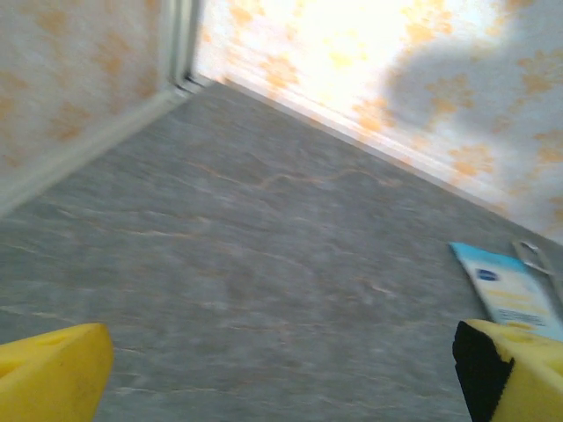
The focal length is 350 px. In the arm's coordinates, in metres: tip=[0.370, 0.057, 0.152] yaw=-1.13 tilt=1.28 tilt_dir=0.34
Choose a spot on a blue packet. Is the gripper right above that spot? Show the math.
Blue packet: pixel (508, 297)
Where the gripper would land: below the picture
Gap right in the picture ≈ 0.265 m
Gap up in the picture ≈ 0.138 m
Picture right, in the arm's axes = (cos(yaw), sin(yaw)) = (cos(-1.13), sin(-1.13)) = (0.427, -0.904)
Picture up, in the arm's axes = (-sin(yaw), cos(yaw)) = (0.904, 0.427)
Move = gap right × picture right + gap up × picture up = 0.265 × (0.427, -0.904) + 0.138 × (0.904, 0.427) = (0.238, -0.181) m
Target = tip + move = (0.370, 0.057) + (0.238, -0.181) = (0.608, -0.124) m
Length of the move = √(0.238² + (-0.181)²) = 0.299 m
Lined up (within 0.02 m)? 0.299 ≥ 0.02, so no
